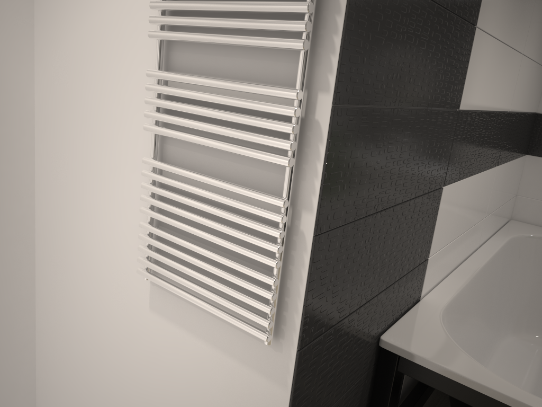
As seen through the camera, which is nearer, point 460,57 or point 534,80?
point 460,57

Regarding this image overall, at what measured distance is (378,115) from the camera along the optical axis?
3.69 ft

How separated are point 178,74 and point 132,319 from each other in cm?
78

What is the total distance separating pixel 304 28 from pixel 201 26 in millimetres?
286

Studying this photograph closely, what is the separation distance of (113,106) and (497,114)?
1.68 meters

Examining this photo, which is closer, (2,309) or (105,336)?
(105,336)

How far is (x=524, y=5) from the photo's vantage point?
6.79ft

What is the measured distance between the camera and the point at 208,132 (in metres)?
1.10

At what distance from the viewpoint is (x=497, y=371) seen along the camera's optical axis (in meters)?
2.53

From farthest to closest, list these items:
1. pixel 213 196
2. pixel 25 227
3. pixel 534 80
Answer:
1. pixel 534 80
2. pixel 25 227
3. pixel 213 196

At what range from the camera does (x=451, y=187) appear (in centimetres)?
181

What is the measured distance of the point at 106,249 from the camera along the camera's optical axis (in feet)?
4.90

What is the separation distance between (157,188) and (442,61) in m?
0.91

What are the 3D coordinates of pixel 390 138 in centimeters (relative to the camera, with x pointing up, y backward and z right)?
(13, -122, 31)

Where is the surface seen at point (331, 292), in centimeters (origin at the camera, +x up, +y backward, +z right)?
(-25, -114, 15)

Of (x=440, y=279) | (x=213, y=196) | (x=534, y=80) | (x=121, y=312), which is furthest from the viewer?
(x=534, y=80)

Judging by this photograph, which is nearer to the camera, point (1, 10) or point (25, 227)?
point (1, 10)

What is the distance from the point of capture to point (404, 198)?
1406 mm

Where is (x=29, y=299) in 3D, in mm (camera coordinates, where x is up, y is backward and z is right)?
(-429, -1812, -931)

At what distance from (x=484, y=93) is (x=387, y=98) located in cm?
94

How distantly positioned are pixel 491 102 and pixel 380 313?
111 cm

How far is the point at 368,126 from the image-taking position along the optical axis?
1094 millimetres

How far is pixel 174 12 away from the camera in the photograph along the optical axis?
1.18 meters
